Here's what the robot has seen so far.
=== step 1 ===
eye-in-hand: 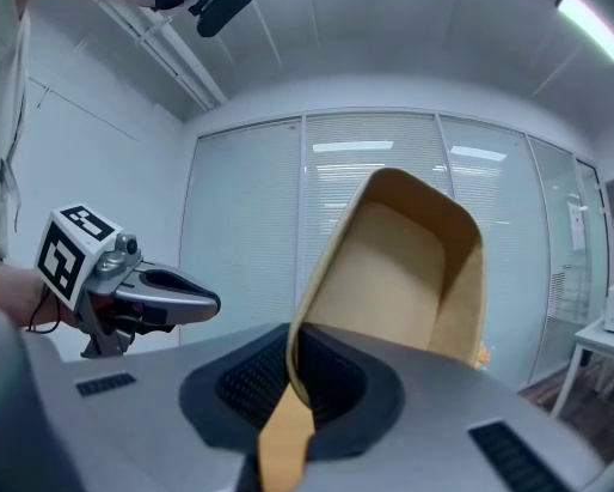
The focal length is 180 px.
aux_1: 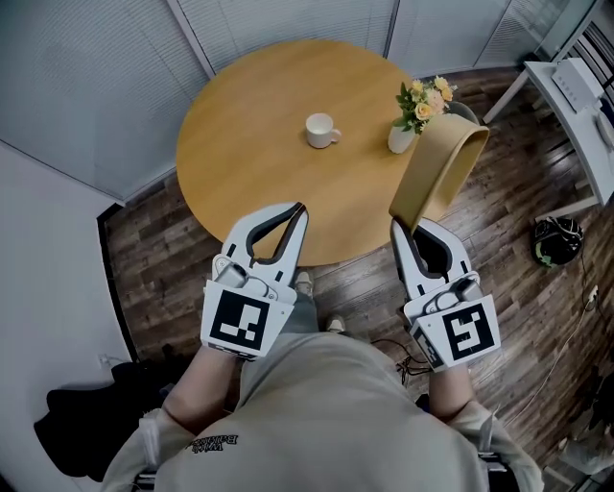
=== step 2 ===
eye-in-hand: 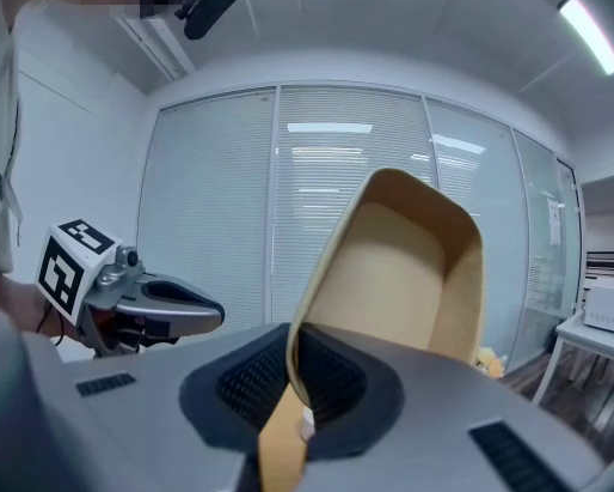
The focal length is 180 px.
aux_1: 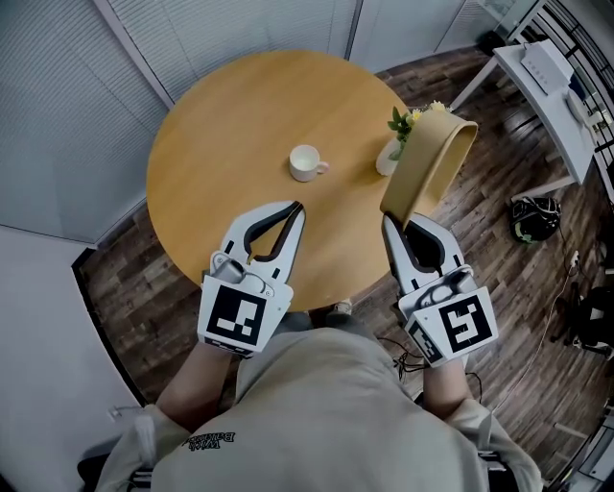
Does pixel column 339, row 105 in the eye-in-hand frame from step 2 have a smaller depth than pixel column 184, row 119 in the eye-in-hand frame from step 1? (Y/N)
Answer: Y.
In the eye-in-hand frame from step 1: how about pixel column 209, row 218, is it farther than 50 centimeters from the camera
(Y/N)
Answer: Y.
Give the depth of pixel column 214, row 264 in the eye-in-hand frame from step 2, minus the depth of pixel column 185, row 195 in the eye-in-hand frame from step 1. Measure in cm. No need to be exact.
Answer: -33 centimeters.
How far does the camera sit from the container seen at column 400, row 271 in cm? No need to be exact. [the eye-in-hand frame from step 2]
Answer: 15 centimeters.
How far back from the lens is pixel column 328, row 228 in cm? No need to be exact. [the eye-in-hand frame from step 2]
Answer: 101 centimeters.
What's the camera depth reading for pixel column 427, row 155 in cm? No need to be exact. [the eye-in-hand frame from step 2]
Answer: 99 centimeters.
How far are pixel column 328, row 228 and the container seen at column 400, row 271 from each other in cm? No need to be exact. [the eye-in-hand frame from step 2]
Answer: 87 centimeters.
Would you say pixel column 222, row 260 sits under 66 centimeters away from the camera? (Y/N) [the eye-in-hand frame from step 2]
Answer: N.
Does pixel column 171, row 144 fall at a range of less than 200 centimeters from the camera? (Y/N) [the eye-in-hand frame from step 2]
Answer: Y.
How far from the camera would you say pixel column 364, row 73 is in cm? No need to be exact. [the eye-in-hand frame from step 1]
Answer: 115 centimeters.
